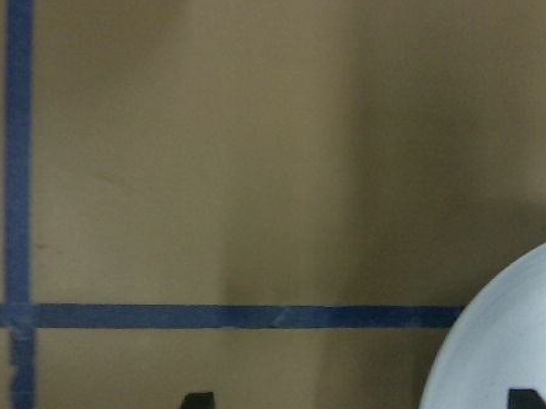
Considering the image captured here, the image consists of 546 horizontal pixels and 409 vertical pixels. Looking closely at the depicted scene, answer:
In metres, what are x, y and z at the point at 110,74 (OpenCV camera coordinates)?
(-0.066, -0.053, 0.238)

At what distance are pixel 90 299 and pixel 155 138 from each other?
7.1cm

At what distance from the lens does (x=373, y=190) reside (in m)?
0.252

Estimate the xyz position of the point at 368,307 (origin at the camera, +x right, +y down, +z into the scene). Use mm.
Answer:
(43, 46, 252)

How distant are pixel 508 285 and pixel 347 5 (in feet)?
0.462

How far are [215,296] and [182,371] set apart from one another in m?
0.034

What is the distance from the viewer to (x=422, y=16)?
0.253 m

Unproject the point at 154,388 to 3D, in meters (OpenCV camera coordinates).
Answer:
(-0.050, 0.077, 0.243)

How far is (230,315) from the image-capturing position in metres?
0.246

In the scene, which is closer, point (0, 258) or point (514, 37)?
point (0, 258)

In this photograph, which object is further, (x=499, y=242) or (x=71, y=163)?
(x=499, y=242)

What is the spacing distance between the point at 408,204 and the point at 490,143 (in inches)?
1.92

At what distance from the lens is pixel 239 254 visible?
24.6 centimetres

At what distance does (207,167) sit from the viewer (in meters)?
0.243

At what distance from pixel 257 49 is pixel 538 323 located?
0.585 feet

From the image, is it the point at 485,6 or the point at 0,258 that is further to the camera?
the point at 485,6

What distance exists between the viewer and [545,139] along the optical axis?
262mm

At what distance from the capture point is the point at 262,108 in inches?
9.66

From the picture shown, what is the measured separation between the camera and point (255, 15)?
0.244 m

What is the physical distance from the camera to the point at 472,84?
0.843 feet

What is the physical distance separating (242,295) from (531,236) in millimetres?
138
